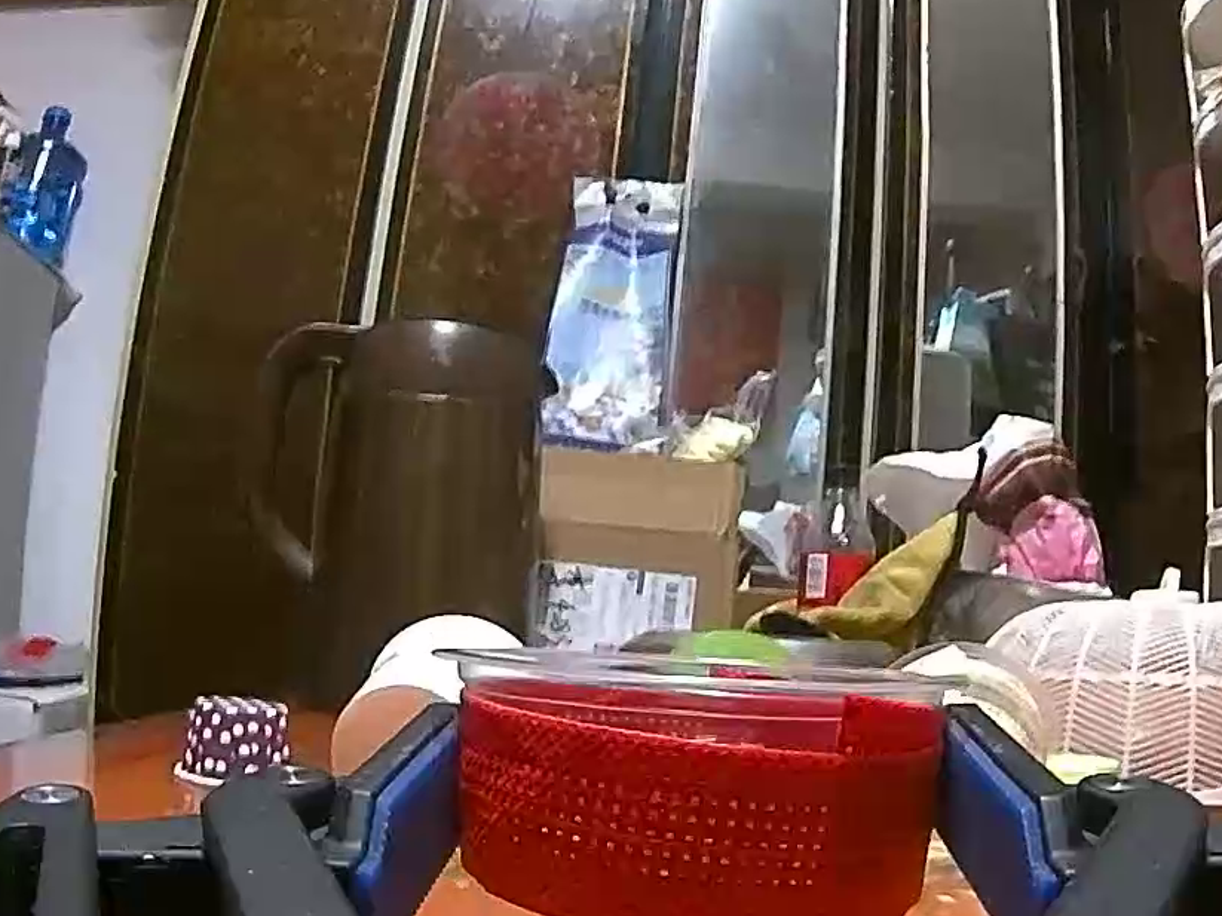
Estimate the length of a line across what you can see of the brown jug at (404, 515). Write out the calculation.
Actual span ≈ 18.8 cm
Edge pixels: (248, 501), (538, 528)
Apparent span = √((538 − 248)² + (528 − 501)²) = 291 px
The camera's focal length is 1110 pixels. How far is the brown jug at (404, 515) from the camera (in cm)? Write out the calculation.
Distance from the camera = focal length × actual span ÷ apparent span = 1110 × 18.8 ÷ 291 = 71.7 cm
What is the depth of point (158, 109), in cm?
180.7
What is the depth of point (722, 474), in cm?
83.0
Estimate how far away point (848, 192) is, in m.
1.404
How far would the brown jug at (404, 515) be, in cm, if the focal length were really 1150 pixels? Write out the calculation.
Distance from the camera = focal length × actual span ÷ apparent span = 1150 × 18.8 ÷ 291 = 74.3 cm
